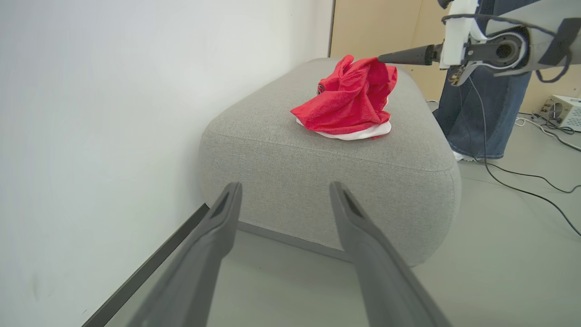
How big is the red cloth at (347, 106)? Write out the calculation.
Real size ≈ 14.9 cm
Edges: (323, 131), (388, 66)
Size in pixels = √((388 − 323)² + (131 − 66)²) = 92 px
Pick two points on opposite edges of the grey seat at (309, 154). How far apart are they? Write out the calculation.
Real size ≈ 48.3 cm
Edges: (201, 141), (459, 173)
Size in pixels = √((459 − 201)² + (173 − 141)²) = 260 px
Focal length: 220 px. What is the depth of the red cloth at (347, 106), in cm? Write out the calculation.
Distance from the camera = focal length × real size ÷ size in pixels = 220 × 14.9 ÷ 92 = 35.6 cm
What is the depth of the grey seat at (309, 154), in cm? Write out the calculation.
Distance from the camera = focal length × real size ÷ size in pixels = 220 × 48.3 ÷ 260 = 40.9 cm
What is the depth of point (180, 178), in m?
0.55
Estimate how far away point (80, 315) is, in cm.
37.1
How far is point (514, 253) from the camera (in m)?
0.57
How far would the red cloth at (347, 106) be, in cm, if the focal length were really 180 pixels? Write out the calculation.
Distance from the camera = focal length × real size ÷ size in pixels = 180 × 14.9 ÷ 92 = 29.2 cm
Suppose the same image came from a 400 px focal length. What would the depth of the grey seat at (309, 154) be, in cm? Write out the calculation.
Distance from the camera = focal length × real size ÷ size in pixels = 400 × 48.3 ÷ 260 = 74.3 cm
